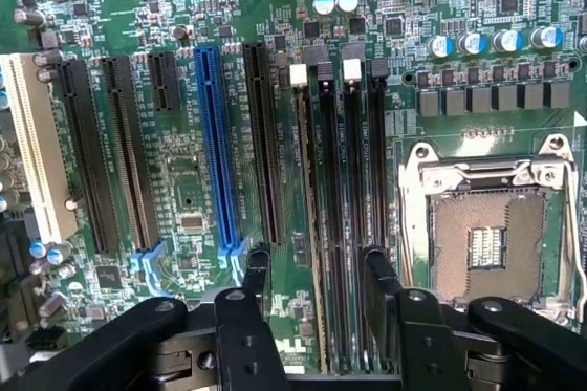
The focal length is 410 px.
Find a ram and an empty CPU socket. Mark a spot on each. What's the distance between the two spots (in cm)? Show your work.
Ram: pixel (309, 203), depth ≈ 18.5 cm
Empty CPU socket: pixel (490, 239), depth ≈ 18.5 cm
Offset in the image plane ≈ 8.3 cm
Depth offset = 18.5 − 18.5 = 0.0 cm
Straight-line distance = √(offset in the image plane² + depth offset²) = √(8.3² + 0.0²) = 8.3 cm
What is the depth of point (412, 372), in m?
0.072
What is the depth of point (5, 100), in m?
0.180
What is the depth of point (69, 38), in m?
0.180
